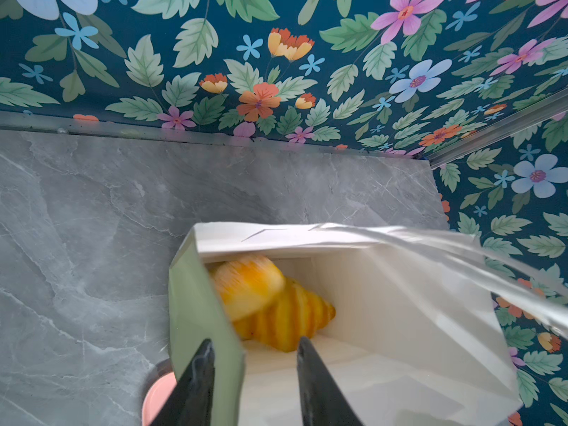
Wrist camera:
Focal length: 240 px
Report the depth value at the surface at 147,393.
11.0 in
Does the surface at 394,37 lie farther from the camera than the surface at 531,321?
no
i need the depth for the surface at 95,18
8.9 in
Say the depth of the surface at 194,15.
9.8 in
